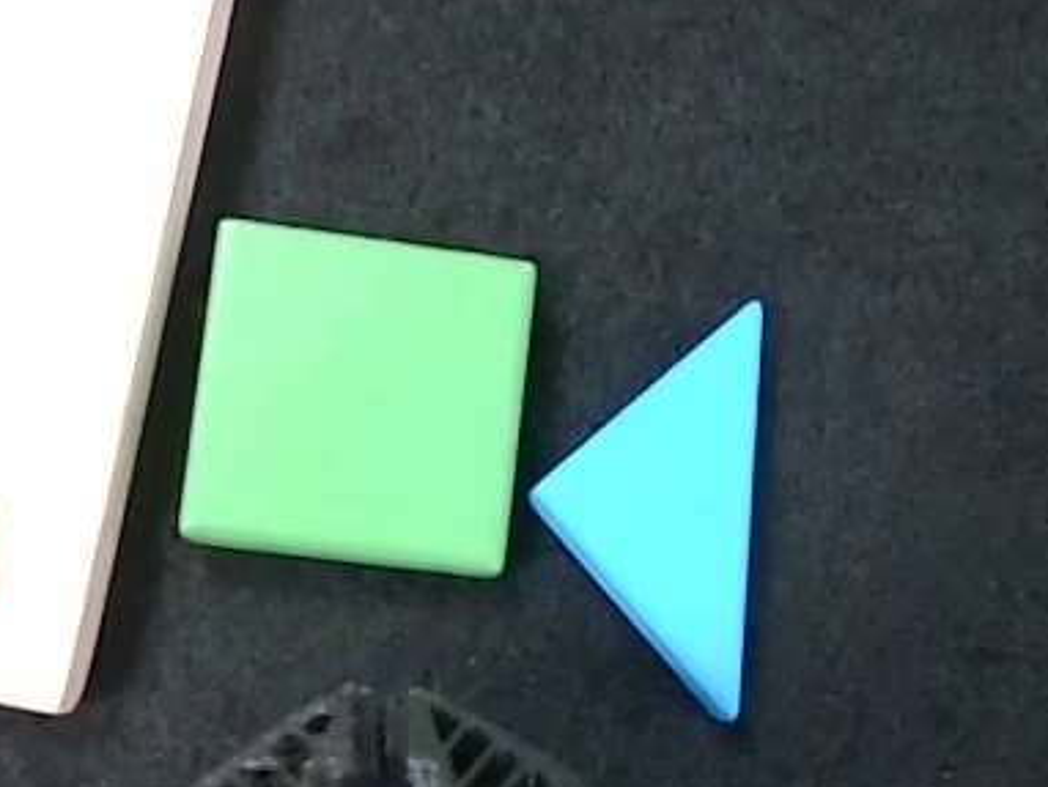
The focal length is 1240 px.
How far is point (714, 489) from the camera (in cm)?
14.5
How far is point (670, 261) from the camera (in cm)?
15.4
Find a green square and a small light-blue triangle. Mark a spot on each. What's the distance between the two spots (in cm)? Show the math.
Green square: at (366, 360), depth: about 14.2 cm
Small light-blue triangle: at (651, 500), depth: about 14.5 cm
Offset in the image plane: about 3.7 cm
Depth offset = 14.5 - 14.2 = 0.3 cm
Straight-line distance = sqrt(offset in the image plane^2 + depth offset^2) = sqrt(3.7^2 + 0.3^2) = 3.7 cm
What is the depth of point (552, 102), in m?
0.15
